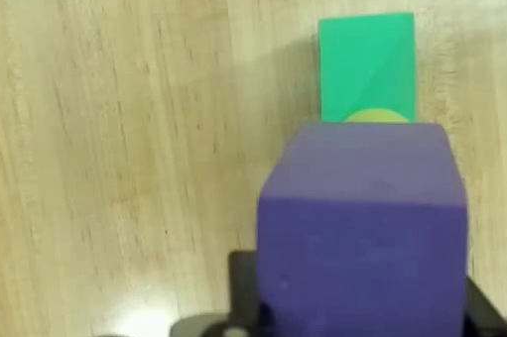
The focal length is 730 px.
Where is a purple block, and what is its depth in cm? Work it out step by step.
Location: (365, 291)
Endpoints: (259, 292), (465, 297)
Size in pixels = sqrt((465 - 259)^2 + (297 - 292)^2) = 206 px
Real size: about 3.8 cm
Distance = focal length * real size / size in pixels = 730 * 3.8 / 206 = 13.5 cm
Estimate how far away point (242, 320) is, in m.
0.131
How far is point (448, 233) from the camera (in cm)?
13.1
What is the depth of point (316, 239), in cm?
13.5
